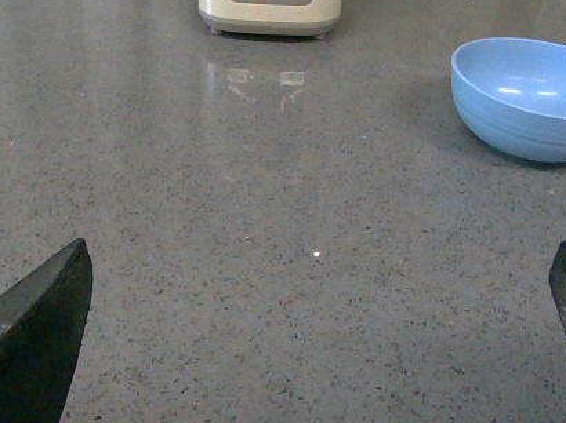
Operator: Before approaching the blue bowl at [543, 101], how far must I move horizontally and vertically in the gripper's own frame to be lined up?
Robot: 0.22 metres right, 0.13 metres down
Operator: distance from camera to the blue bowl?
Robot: 0.45 metres
